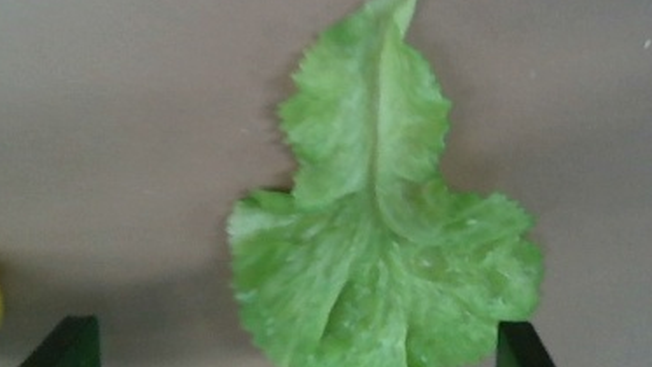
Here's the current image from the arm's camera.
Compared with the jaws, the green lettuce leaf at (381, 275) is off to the right.
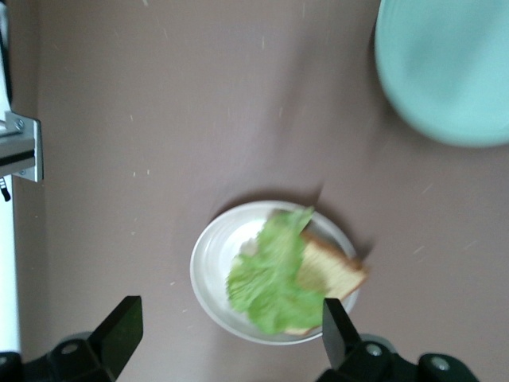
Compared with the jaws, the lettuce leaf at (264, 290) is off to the right.
